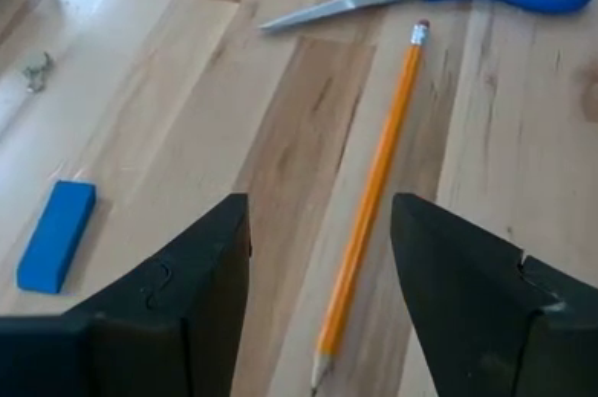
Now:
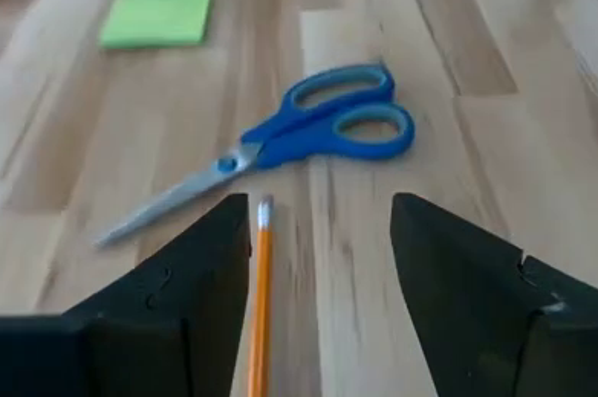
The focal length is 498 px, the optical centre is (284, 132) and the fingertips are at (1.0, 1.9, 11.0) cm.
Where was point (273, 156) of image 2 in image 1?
out of view
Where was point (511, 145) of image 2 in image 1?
out of view
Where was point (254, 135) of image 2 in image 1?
out of view
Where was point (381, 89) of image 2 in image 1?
out of view
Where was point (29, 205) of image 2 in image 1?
out of view
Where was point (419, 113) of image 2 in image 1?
out of view
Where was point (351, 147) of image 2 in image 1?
out of view
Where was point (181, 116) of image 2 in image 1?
out of view
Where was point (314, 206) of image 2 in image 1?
[468, 39]
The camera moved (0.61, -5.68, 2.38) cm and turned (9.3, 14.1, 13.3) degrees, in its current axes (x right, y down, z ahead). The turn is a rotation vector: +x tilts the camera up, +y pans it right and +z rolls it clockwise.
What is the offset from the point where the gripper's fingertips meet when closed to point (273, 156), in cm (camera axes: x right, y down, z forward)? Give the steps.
In image 1: out of view, so can't triangulate
Depth by eye ≈ 27.5 cm
Right of the camera = (x - centre x) * depth / focal length = (273 - 284) * 27.5 / 498 = -0.6 cm
Down from the camera = (y - centre y) * depth / focal length = (156 - 132) * 27.5 / 498 = 1.3 cm
From the fingertips = (right, down, depth) - fingertips = (-0.6, 1.3, 27.5) - (1.0, 1.9, 11.0) = (-1.6, -0.6, 16.5) cm
Is that point where the fingertips would close? no
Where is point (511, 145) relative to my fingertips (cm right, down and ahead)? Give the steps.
In image 1: out of view, so can't triangulate
Depth by eye ≈ 27.8 cm
Right of the camera = (x - centre x) * depth / focal length = (511 - 284) * 27.8 / 498 = 12.7 cm
Down from the camera = (y - centre y) * depth / focal length = (145 - 132) * 27.8 / 498 = 0.7 cm
From the fingertips = (right, down, depth) - fingertips = (12.7, 0.7, 27.8) - (1.0, 1.9, 11.0) = (11.7, -1.2, 16.8) cm
Is that point where the fingertips would close? no
